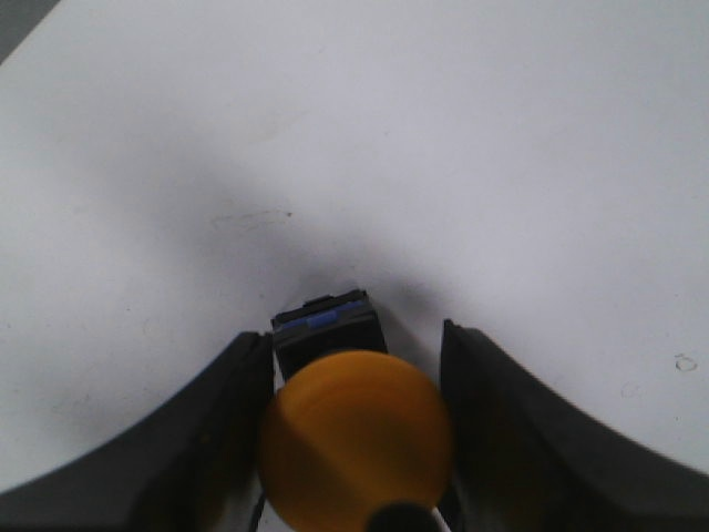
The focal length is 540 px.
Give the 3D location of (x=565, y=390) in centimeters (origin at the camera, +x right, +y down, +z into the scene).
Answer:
(7.3, 5.2, 19.1)

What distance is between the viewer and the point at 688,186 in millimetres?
193

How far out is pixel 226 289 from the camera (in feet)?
0.563

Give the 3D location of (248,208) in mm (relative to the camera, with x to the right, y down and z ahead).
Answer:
(-34, -10, 171)

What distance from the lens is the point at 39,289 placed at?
16.3 cm

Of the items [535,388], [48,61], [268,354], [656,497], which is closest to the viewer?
[656,497]

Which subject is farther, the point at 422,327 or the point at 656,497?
the point at 422,327

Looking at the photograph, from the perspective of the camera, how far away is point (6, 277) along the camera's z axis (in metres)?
0.161

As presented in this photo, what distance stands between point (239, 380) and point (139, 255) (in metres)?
0.085

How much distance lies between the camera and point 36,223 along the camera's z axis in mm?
162

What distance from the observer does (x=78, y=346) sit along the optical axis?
16.6 centimetres

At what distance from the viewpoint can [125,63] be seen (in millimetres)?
163

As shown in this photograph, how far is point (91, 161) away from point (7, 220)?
0.029 meters

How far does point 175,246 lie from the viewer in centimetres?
16.8

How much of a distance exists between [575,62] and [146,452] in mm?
175

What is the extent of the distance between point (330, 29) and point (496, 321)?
0.362 feet

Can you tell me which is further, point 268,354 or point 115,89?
point 115,89

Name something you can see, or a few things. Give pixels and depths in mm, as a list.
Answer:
- yellow button (355, 444): 102 mm
